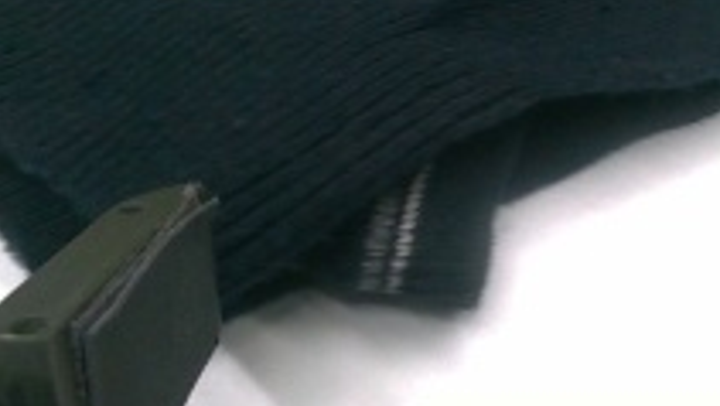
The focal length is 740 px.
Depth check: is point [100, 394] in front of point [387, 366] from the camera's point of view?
Yes.
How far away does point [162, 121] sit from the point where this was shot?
Its depth is about 14.7 centimetres.
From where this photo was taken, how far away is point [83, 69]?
Point [83, 69] sits about 15.7 centimetres away.
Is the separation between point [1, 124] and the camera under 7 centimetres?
No.
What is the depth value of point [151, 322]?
About 8.2 centimetres from the camera.
